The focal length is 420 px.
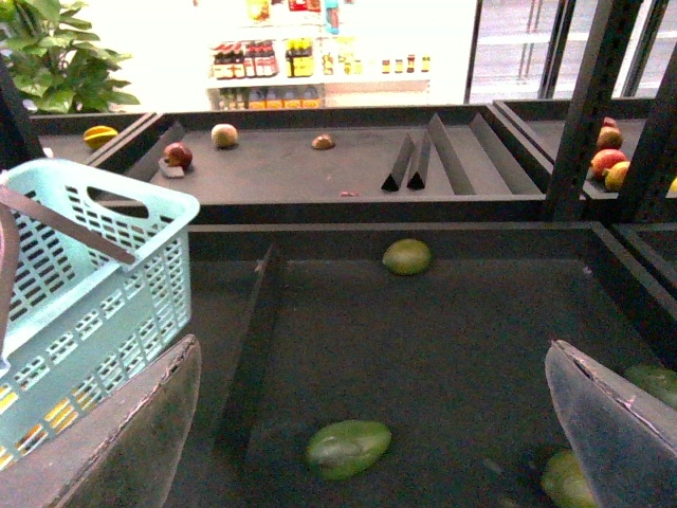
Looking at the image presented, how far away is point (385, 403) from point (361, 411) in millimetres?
35

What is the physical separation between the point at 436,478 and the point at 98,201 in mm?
804

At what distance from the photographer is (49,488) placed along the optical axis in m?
0.058

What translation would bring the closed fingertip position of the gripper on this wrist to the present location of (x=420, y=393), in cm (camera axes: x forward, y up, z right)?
(48.2, -16.3, 10.5)

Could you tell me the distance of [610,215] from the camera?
2.759 feet

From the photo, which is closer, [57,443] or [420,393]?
[57,443]

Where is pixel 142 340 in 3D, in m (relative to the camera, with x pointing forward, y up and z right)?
(0.487, -0.094, -0.229)

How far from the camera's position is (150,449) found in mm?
77

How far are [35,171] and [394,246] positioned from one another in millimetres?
578

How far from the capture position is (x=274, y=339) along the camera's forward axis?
2.194 feet

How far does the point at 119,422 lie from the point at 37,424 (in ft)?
1.308

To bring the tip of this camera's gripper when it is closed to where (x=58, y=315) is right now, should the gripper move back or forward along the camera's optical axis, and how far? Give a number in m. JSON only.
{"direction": "forward", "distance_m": 0.234}

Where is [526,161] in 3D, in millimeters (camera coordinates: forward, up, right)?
(1062, 247, 474)

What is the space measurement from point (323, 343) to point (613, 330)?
465mm

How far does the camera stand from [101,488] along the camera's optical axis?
6.5 cm

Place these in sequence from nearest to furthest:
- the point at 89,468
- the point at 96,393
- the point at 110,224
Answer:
the point at 89,468, the point at 96,393, the point at 110,224

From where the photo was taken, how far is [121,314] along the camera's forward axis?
42.2 cm

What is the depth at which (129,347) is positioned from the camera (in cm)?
47.1

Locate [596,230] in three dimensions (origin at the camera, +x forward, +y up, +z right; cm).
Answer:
(78.4, 5.4, 48.2)

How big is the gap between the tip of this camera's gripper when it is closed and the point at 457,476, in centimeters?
46.1

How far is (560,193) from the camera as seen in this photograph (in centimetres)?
80.9

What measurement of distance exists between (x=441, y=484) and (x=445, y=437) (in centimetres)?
6.1

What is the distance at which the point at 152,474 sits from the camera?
0.078m

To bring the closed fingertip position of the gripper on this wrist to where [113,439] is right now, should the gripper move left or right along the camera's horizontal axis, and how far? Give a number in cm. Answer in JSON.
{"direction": "left", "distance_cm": 4.4}

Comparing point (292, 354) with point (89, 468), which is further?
point (292, 354)

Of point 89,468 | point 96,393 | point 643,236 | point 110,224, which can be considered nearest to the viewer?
point 89,468

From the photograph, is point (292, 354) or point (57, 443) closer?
point (57, 443)
